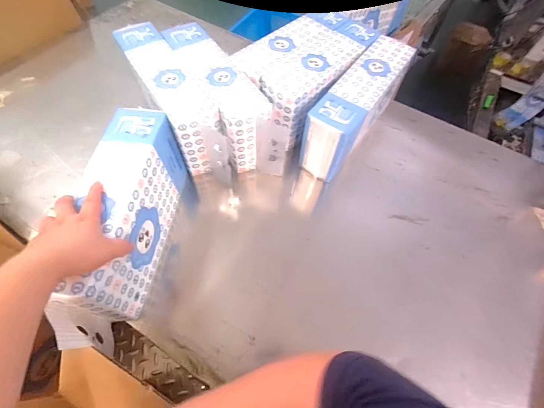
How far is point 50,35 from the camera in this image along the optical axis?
811 millimetres

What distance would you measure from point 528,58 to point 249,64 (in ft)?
7.901

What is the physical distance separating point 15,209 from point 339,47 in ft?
2.474

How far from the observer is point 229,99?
1.629ft

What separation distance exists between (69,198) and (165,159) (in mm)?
166

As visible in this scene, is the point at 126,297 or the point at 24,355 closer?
the point at 24,355

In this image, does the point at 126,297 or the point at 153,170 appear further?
the point at 153,170

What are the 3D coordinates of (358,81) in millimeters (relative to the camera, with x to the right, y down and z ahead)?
(173, -244, 540)

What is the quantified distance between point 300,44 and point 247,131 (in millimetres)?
250

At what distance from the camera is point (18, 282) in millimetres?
249

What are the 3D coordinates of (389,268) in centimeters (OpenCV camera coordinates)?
(24.2, 13.4, 55.7)

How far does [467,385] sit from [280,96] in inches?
23.15

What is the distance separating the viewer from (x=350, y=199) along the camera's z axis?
644 mm

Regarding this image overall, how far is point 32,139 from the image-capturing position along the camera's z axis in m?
0.623

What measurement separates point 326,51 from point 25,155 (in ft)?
2.305

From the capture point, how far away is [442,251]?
0.551m

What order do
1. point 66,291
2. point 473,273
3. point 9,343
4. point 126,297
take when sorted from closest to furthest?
point 9,343
point 66,291
point 126,297
point 473,273

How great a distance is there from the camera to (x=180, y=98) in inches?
19.38

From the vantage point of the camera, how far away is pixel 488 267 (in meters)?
0.517

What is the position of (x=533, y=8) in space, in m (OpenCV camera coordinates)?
(1.775, -1.334, 1.843)

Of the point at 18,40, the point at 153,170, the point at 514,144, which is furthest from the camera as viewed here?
the point at 514,144

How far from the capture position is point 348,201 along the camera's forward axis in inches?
25.50

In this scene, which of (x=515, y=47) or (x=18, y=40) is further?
(x=515, y=47)
